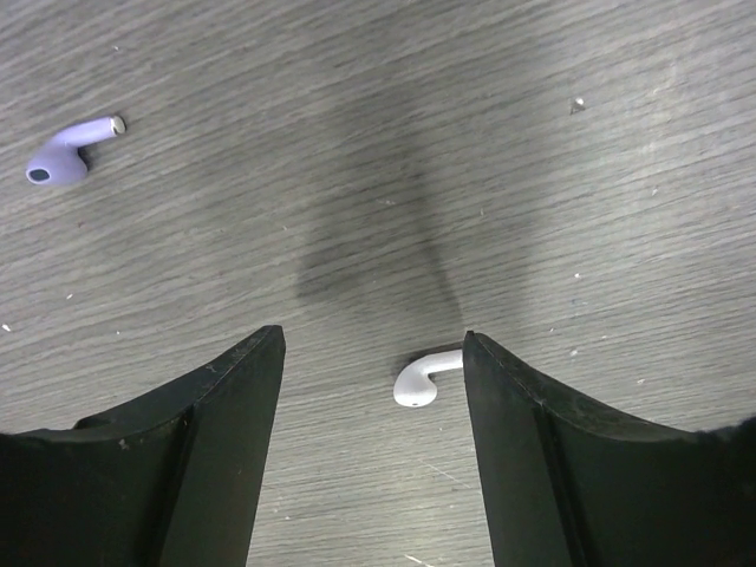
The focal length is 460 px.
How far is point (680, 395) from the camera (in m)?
0.162
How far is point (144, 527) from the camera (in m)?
0.066
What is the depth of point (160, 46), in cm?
13.3
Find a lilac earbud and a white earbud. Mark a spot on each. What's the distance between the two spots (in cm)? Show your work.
Lilac earbud: pixel (56, 164), depth ≈ 13.9 cm
White earbud: pixel (416, 390), depth ≈ 16.5 cm
Gap in the image plane ≈ 13.4 cm
Depth gap = 16.5 - 13.9 = 2.6 cm
Distance = sqrt(gap in the image plane^2 + depth gap^2) = sqrt(13.4^2 + 2.6^2) = 13.6 cm
